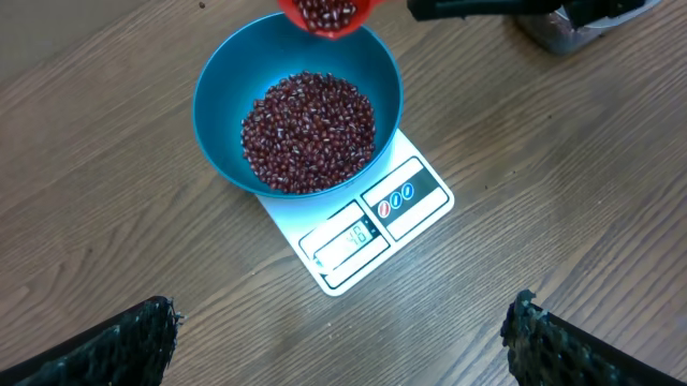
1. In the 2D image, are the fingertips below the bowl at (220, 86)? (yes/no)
yes
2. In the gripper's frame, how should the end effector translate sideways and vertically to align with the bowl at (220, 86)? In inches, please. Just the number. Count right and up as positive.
[-4.3, +0.9]
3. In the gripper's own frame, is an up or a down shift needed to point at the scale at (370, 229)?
down
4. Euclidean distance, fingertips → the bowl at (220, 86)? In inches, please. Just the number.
10.6
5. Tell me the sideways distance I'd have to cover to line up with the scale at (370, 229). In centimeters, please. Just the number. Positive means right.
+2.4
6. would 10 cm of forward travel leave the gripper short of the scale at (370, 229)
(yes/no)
yes
